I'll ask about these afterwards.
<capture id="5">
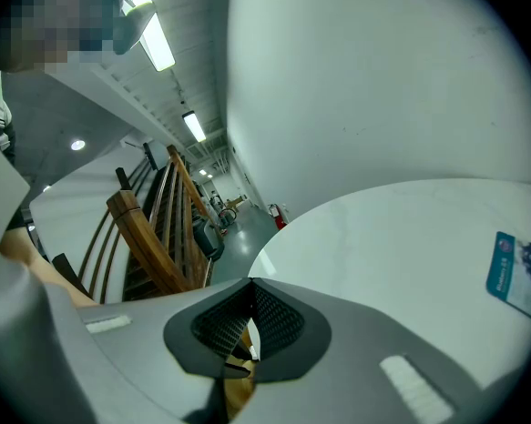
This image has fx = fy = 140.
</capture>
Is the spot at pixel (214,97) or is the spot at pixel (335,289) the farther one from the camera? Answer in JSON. {"answer": "spot at pixel (214,97)"}
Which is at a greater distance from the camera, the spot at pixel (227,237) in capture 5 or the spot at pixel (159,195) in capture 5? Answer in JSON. {"answer": "spot at pixel (227,237) in capture 5"}
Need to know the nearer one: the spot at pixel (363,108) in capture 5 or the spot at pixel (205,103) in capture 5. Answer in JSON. {"answer": "spot at pixel (363,108) in capture 5"}
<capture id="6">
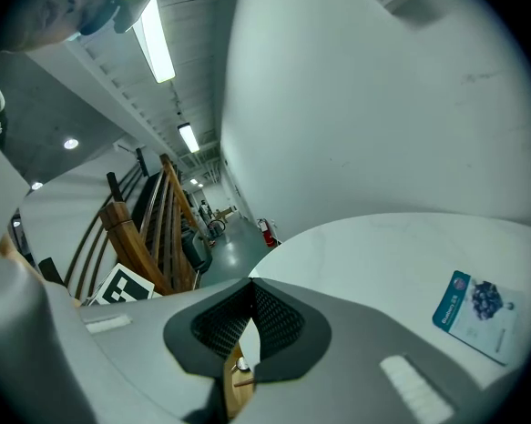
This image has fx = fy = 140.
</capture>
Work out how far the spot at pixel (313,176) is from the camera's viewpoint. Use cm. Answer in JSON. {"answer_cm": 73}
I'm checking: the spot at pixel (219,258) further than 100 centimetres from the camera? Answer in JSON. {"answer": true}
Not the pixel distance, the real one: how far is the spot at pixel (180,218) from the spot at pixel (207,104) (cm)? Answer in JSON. {"answer_cm": 199}
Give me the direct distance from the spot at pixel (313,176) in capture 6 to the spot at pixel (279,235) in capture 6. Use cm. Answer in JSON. {"answer_cm": 125}
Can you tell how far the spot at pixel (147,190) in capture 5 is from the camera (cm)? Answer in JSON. {"answer_cm": 291}
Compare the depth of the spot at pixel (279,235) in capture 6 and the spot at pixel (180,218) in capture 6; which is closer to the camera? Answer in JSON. {"answer": "spot at pixel (279,235) in capture 6"}
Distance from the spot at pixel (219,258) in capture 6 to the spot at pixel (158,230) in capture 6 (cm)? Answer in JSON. {"answer_cm": 137}
